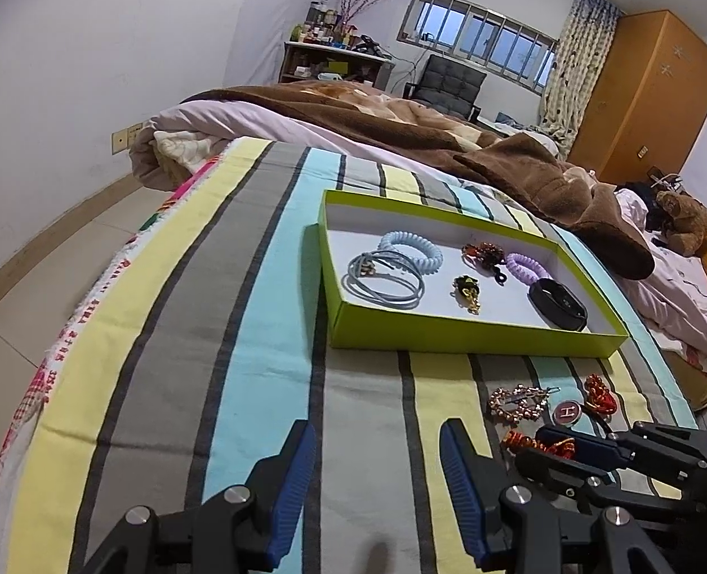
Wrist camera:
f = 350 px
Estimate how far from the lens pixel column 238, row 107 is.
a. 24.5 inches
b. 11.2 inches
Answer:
a.
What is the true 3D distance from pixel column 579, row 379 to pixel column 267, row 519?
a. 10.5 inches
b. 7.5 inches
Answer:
a.
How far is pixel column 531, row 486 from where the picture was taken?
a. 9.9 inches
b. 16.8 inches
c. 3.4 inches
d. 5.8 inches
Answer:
d.
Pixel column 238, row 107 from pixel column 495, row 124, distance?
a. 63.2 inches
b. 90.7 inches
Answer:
b.
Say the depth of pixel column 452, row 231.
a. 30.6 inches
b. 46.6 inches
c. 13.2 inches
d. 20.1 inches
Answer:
c.
